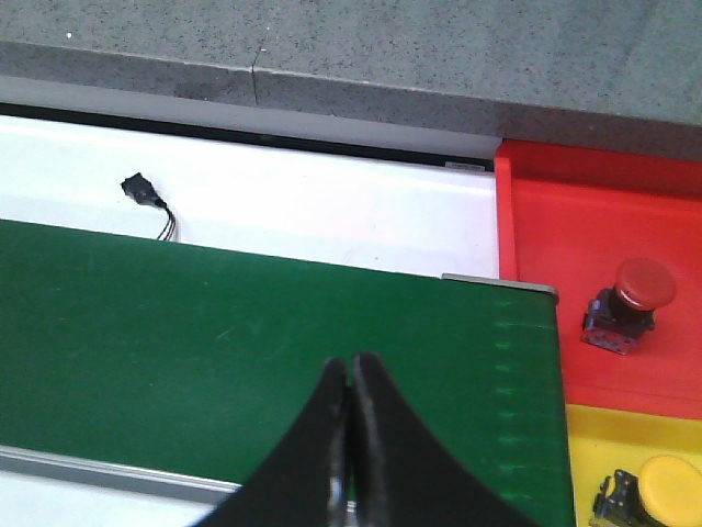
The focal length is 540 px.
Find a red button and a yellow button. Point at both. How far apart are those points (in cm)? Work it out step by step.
Red button: pixel (644, 284), depth ≈ 35.5 cm
Yellow button: pixel (669, 482), depth ≈ 28.4 cm
Offset in the image plane ≈ 10.2 cm
Depth offset = 35.5 - 28.4 = 7.1 cm
Straight-line distance = √(offset in the image plane² + depth offset²) = √(10.2² + 7.1²) = 12.4 cm
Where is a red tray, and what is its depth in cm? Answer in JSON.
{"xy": [578, 209], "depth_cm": 48.8}
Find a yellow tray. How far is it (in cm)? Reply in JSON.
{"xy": [610, 439], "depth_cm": 36.6}
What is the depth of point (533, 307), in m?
0.35
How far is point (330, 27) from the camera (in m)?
0.49
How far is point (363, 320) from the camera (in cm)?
34.4
